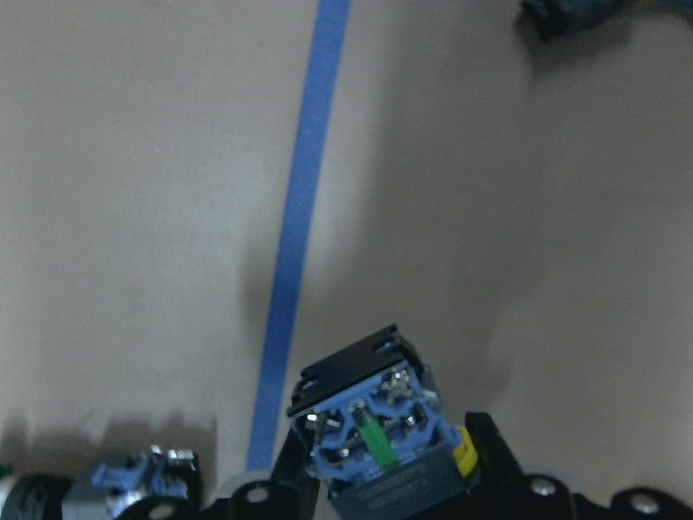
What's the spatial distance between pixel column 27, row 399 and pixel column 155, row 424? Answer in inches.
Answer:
2.2 inches
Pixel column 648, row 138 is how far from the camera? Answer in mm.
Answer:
210 millimeters
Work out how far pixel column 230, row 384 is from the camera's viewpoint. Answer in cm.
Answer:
22.6 centimeters
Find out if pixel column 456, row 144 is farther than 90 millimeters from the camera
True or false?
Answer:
True
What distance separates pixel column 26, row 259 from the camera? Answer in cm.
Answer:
20.8 centimeters
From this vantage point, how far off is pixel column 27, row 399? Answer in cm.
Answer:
22.2 centimeters
